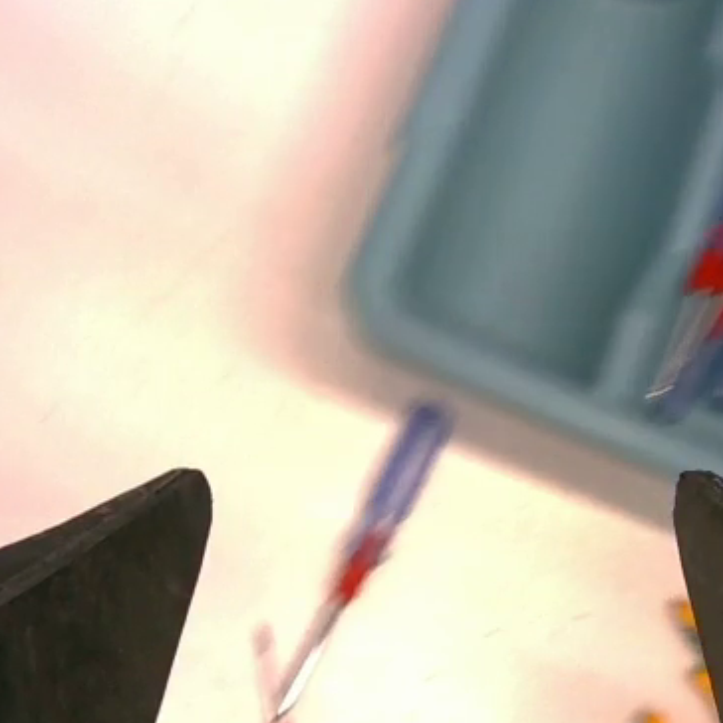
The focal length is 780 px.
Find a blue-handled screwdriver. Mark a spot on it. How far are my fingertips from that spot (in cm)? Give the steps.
Where the fingertips would meet: at (439, 487), depth ~ 14.9 cm
Blue-handled screwdriver: at (410, 461), depth ~ 36.6 cm
Forward = object depth - fingertip depth = 36.6 - 14.9 = 21.7 cm
Right of the fingertips ~ -2.2 cm
Down from the fingertips ~ 1.2 cm
Distance = sqrt(forward**2 + right**2 + down**2) = sqrt(21.7**2 + (-2.2)**2 + 1.2**2) = 21.8 cm
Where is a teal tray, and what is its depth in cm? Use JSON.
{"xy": [612, 44], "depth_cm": 38.9}
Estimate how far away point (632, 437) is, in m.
0.308
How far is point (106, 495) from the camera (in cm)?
33.6
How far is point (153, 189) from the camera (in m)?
0.346
